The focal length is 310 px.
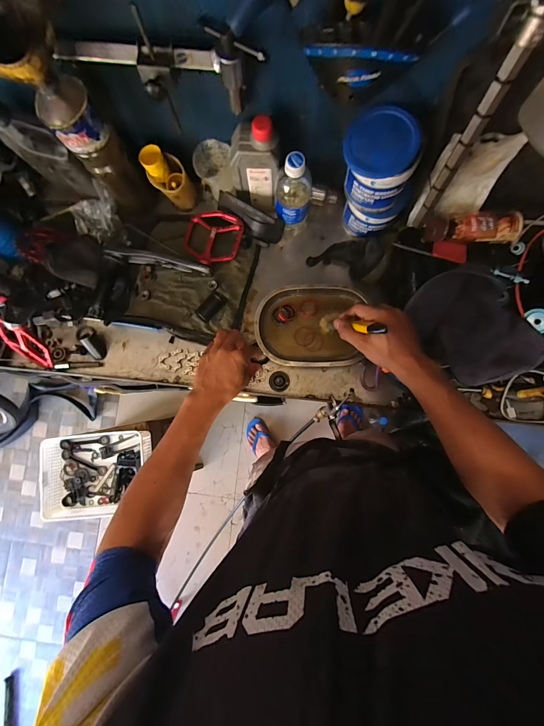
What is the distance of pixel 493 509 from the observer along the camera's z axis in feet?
1.257

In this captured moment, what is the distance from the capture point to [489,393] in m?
0.542

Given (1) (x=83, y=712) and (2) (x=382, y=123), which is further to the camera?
(2) (x=382, y=123)

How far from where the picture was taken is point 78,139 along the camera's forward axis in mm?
435

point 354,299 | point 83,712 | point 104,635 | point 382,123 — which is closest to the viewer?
point 83,712

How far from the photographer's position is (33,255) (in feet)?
1.915

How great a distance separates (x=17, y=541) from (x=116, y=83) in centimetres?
181.3

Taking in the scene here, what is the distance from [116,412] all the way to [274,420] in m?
0.757

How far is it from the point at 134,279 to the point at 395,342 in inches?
19.80

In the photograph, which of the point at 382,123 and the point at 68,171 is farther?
the point at 68,171

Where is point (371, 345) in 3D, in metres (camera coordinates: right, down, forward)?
(0.150, -0.027, 0.465)

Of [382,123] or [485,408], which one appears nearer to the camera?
[382,123]

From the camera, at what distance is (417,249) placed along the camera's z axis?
543 mm

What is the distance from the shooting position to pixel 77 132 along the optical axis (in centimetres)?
42.7

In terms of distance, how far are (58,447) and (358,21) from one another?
48.11 inches

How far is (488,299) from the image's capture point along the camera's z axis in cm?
46.7

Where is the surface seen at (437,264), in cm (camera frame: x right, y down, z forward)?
(28.7, -17.0, 53.5)

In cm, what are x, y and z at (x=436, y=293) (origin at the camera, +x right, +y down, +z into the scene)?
(27.2, -11.5, 51.0)

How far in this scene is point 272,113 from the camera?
0.480 m

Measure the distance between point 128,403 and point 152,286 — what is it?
99.6 cm

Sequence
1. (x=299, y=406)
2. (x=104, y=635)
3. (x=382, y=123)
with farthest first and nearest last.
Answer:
(x=299, y=406) > (x=382, y=123) > (x=104, y=635)

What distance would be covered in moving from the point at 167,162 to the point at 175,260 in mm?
166

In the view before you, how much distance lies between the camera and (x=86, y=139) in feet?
1.435
